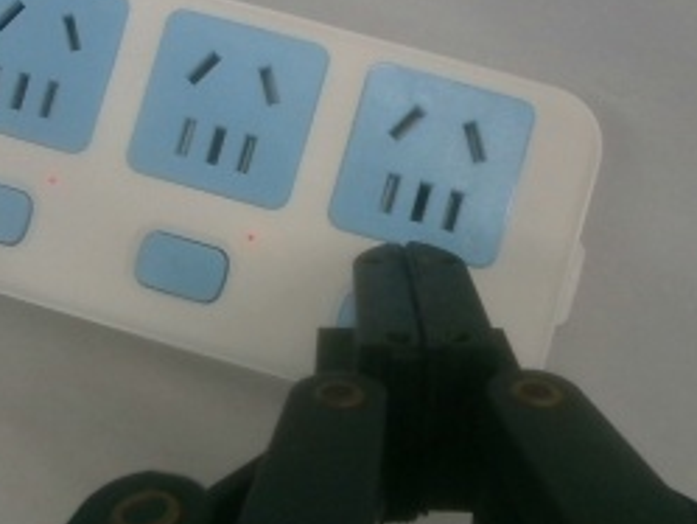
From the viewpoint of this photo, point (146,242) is 12.1cm away.
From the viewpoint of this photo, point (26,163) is 12.2cm away.
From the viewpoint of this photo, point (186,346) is 12.1cm away.
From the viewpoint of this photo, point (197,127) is 12.1cm away.
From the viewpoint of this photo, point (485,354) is 7.7cm away.
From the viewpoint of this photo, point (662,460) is 14.7cm away.
